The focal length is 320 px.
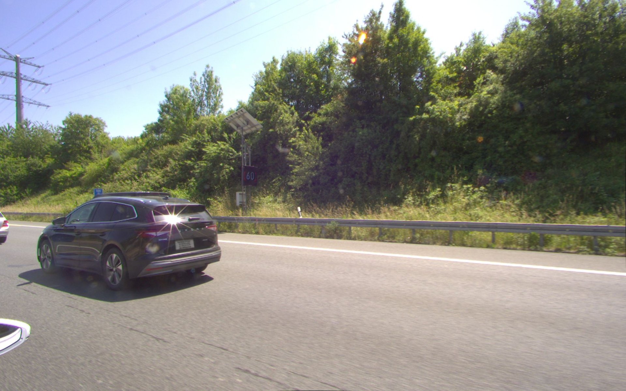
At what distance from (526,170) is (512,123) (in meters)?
2.64

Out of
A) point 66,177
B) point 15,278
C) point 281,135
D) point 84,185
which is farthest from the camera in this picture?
point 66,177

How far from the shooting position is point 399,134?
62.8 ft

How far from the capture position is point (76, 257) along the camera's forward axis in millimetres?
6237

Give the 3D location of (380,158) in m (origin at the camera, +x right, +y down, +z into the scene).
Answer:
(3.91, -2.41, 18.73)

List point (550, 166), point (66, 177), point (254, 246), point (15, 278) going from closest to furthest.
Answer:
point (15, 278) → point (254, 246) → point (550, 166) → point (66, 177)

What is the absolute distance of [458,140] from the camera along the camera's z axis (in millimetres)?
17063

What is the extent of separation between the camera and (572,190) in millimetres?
13431

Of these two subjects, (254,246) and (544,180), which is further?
(544,180)

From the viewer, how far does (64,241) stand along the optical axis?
254 inches

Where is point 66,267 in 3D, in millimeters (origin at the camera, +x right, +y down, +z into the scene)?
(-5530, 1428, 7154)

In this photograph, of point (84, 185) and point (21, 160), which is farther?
point (21, 160)

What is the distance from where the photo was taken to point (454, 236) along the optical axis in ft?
38.4

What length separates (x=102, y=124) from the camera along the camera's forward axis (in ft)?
160

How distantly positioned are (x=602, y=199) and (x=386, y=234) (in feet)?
27.0

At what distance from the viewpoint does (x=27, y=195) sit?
4543 centimetres

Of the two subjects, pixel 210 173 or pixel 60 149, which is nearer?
pixel 210 173

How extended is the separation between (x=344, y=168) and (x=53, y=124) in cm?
5831

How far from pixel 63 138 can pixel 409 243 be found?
5478 cm

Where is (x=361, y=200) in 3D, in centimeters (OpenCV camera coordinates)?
(267, -7, 1768)

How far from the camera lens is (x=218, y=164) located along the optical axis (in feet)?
79.7

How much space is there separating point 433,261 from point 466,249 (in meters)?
2.90

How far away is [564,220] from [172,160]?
27.6m
